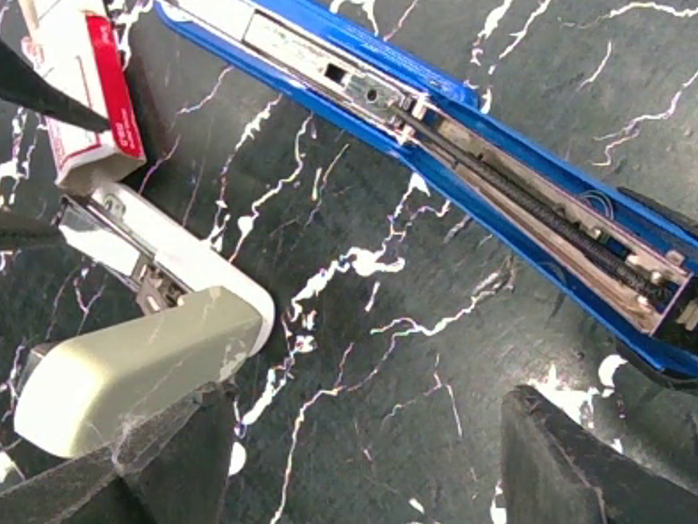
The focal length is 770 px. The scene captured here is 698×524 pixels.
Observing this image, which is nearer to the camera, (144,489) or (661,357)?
(144,489)

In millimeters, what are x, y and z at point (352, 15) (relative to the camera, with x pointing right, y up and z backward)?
(2, 88, -283)

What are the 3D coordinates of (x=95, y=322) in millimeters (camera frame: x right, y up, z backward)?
(-112, -27, -349)

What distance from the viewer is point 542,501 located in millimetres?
99

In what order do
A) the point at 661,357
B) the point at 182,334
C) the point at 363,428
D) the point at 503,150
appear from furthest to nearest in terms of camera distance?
the point at 363,428 > the point at 182,334 > the point at 503,150 > the point at 661,357

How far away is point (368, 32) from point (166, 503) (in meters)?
0.199

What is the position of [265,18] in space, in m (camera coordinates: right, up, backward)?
(-0.028, 0.082, -0.270)

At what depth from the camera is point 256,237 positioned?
0.995 ft

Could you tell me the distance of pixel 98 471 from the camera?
0.325 feet

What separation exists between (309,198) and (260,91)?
48mm

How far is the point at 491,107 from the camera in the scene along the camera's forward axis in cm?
25.3

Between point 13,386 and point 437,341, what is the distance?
22.7 cm

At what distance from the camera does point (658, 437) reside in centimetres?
22.0

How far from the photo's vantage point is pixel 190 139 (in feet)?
1.059

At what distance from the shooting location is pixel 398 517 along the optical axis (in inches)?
10.43

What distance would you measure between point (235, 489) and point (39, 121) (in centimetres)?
19.6

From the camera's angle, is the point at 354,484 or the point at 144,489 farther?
the point at 354,484

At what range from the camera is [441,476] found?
0.844ft

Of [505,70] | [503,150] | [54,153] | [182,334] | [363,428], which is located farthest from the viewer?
[54,153]

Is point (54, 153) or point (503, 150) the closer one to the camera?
point (503, 150)

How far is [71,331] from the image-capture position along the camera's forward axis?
0.357 meters

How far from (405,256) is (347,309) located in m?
0.030

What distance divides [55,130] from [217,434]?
232 millimetres
